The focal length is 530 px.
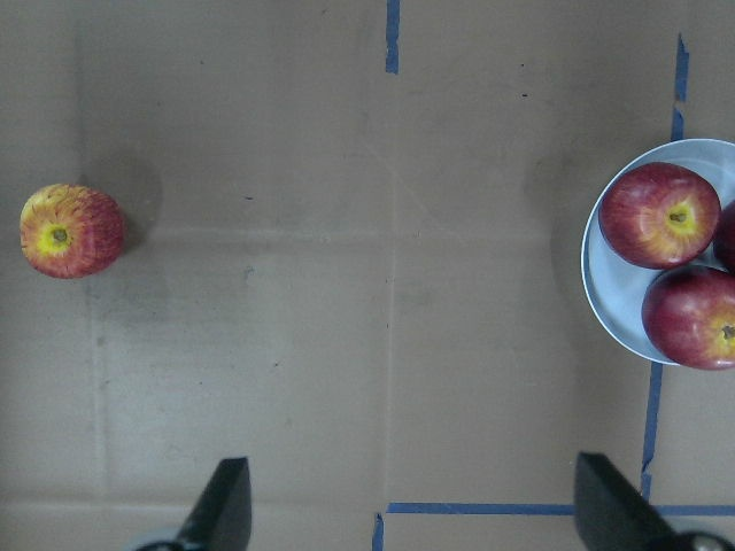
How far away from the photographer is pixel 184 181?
0.434m

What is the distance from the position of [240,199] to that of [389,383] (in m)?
0.199

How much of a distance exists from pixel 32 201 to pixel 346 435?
305 millimetres

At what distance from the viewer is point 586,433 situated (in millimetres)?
465

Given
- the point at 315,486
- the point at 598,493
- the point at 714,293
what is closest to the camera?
the point at 598,493

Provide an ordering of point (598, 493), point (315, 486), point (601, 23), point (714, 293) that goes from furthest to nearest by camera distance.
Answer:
point (315, 486), point (601, 23), point (714, 293), point (598, 493)

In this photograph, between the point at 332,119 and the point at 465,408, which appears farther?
the point at 465,408

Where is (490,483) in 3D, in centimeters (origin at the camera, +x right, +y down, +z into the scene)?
(10.8, 18.2, 47.0)

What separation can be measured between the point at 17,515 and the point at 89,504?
0.211ft

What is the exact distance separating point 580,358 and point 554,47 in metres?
0.257

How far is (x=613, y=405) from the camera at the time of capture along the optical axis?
46.2 centimetres

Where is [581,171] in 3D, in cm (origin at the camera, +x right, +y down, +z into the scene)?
(17.4, -8.7, 43.6)

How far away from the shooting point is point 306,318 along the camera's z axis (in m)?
0.449

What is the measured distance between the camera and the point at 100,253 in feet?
1.308

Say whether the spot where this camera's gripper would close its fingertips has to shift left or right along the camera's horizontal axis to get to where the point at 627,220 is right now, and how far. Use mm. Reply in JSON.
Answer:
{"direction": "right", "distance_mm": 173}

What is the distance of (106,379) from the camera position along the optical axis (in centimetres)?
45.3

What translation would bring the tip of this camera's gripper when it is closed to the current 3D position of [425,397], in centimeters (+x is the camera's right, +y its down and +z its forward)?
(3.6, 4.6, 29.9)

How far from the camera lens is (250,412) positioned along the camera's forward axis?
458 mm

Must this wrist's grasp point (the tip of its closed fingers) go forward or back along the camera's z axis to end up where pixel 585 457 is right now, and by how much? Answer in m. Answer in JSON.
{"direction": "back", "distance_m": 0.020}

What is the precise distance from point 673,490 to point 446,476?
20.4cm

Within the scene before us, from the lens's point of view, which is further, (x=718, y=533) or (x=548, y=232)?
(x=718, y=533)

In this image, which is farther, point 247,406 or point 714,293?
point 247,406

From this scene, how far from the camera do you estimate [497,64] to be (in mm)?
425

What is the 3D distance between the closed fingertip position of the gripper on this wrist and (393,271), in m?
0.292

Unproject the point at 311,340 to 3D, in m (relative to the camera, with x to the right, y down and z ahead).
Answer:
(-0.048, 0.053, 0.451)

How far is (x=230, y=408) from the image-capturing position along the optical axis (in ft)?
1.501
